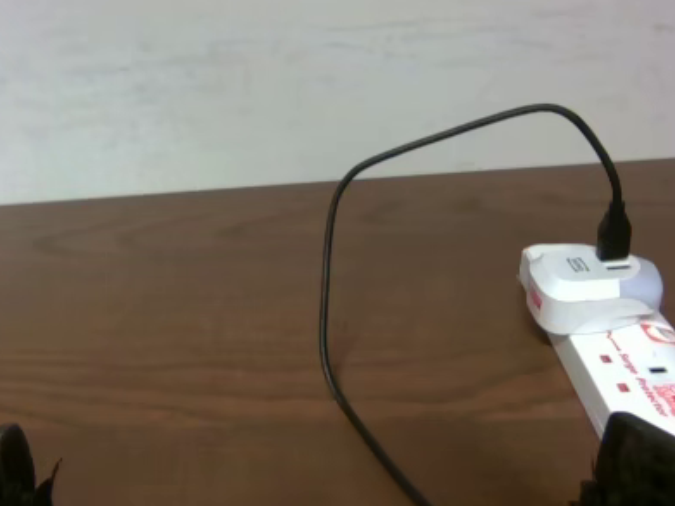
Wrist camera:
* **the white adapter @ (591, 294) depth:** 12.4 inches
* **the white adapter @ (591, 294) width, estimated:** 2.1 inches
